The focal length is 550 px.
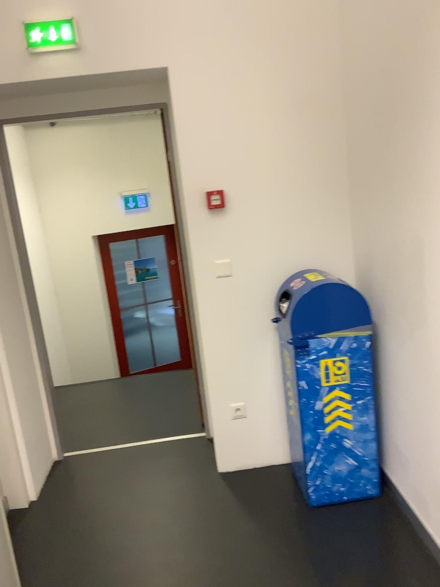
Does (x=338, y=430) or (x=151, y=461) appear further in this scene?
(x=151, y=461)

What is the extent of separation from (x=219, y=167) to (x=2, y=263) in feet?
4.04

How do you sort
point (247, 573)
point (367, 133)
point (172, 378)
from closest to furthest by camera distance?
1. point (247, 573)
2. point (367, 133)
3. point (172, 378)

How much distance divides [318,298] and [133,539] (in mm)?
1398

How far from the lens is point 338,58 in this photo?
263 cm

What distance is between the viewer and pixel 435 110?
5.93ft

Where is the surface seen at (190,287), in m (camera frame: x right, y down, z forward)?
(-0.15, -0.03, 2.86)

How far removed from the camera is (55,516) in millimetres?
2782

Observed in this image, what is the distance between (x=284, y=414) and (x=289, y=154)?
1383mm

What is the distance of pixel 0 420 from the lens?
97.6 inches

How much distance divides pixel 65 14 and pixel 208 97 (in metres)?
0.74

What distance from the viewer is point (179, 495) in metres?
2.87

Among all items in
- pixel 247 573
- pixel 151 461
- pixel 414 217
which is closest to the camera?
pixel 414 217

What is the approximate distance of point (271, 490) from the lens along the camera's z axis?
283cm

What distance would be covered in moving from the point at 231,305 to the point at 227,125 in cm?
89

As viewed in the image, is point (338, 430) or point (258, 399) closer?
point (338, 430)

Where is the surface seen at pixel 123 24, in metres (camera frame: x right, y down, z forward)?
(-0.45, -1.23, 2.55)

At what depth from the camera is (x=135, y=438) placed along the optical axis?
3.56 metres

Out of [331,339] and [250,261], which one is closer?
[331,339]

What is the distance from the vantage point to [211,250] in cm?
281

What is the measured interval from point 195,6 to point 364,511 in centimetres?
248

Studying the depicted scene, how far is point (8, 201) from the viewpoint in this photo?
3.03 meters

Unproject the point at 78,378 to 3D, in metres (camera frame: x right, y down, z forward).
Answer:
(-1.24, 0.75, 4.85)
